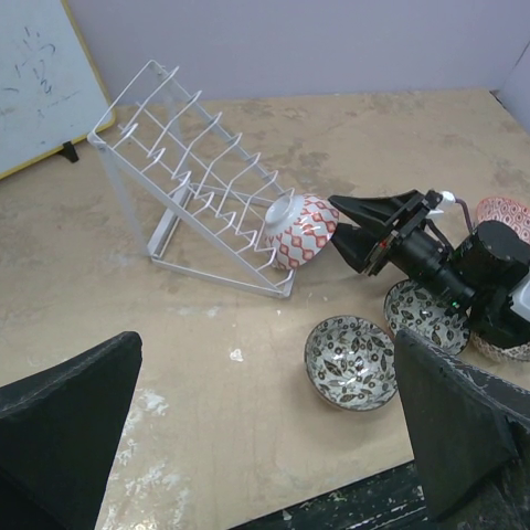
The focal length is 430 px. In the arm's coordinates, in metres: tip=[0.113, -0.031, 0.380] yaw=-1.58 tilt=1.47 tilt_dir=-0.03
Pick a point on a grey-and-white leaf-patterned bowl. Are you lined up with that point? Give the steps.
Grey-and-white leaf-patterned bowl: at (347, 348)
Spot straight below the gripper: (219, 503)
Error right in the picture: about 0.145 m
Error up in the picture: about 0.177 m
Picture right, in the arm's axes = (cos(yaw), sin(yaw)) = (cos(-1.58), sin(-1.58)) = (-0.009, -1.000)
Picture up, in the arm's axes = (-sin(yaw), cos(yaw)) = (1.000, -0.009)
Move = error right * picture right + error up * picture up = 0.145 * (-0.009, -1.000) + 0.177 * (1.000, -0.009) = (0.176, -0.147) m
Target = tip + move = (0.113, -0.031) + (0.176, -0.147) = (0.289, -0.178) m
Length of the move = sqrt(0.176^2 + (-0.147)^2) = 0.229 m
Lined up (within 0.02 m)? 0.229 >= 0.02, so no
